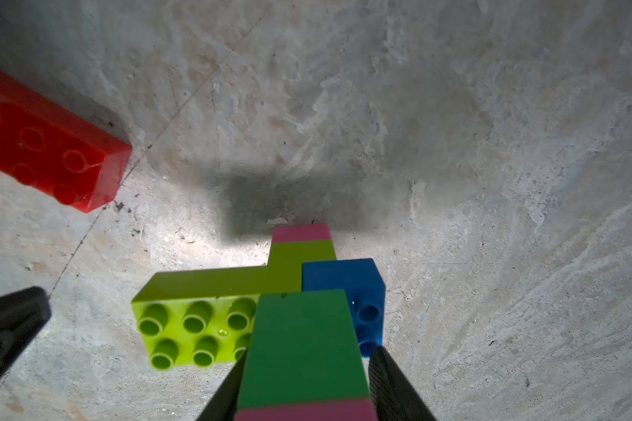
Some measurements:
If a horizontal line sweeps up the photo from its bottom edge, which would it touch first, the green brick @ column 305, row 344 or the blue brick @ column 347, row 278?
the green brick
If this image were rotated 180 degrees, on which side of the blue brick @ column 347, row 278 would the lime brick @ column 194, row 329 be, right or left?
right
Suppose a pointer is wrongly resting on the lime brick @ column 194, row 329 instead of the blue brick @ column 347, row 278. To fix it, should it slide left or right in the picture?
right
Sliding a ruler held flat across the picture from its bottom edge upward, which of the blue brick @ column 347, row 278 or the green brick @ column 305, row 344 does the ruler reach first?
the green brick
